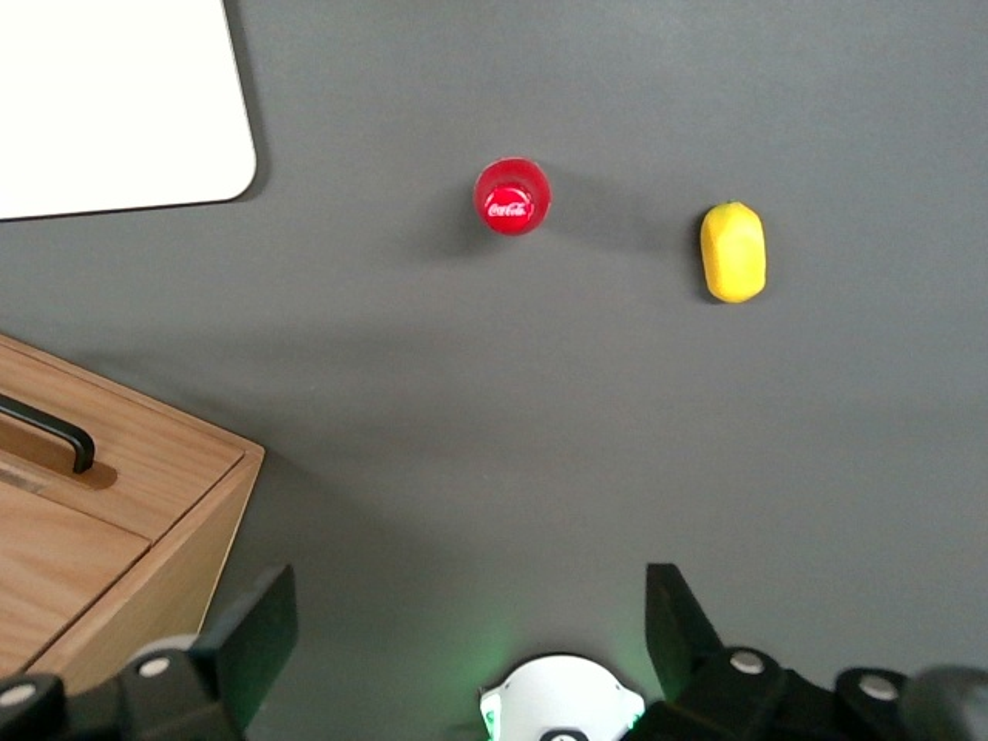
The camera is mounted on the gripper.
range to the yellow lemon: 0.46 metres
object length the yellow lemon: 0.08 metres
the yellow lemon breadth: 0.05 metres
